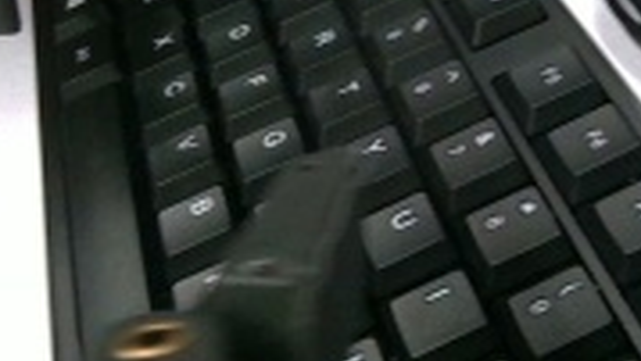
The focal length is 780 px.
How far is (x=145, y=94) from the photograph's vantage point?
197 millimetres

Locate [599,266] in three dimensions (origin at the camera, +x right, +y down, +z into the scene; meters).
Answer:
(0.050, 0.016, 0.134)

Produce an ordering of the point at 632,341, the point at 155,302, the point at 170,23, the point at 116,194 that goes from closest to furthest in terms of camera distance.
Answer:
1. the point at 632,341
2. the point at 155,302
3. the point at 116,194
4. the point at 170,23

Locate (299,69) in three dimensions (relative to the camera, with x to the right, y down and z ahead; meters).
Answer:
(-0.004, -0.026, 0.184)

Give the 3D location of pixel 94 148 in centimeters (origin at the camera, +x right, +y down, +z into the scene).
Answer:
(-5.2, -0.8, 19.3)

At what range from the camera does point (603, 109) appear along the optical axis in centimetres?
14.7

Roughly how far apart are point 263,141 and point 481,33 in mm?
54

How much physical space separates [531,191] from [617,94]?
3.0 centimetres

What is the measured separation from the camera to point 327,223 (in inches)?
3.18

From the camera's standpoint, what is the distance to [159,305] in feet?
0.533

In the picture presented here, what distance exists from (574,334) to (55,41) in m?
0.162

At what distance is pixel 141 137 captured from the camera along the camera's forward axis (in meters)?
0.195

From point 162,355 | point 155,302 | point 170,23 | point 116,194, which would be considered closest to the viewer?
point 162,355

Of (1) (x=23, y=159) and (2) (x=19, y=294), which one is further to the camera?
(1) (x=23, y=159)

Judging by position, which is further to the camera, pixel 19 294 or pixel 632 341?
pixel 19 294

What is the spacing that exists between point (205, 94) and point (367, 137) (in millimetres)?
49

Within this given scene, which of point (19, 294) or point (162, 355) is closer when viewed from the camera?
point (162, 355)

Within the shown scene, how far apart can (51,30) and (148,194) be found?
0.074 m

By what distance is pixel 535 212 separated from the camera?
0.141m

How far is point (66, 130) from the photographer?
0.201m

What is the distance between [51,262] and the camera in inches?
7.16

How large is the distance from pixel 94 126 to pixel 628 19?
13.1 centimetres

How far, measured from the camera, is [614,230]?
13.2 cm
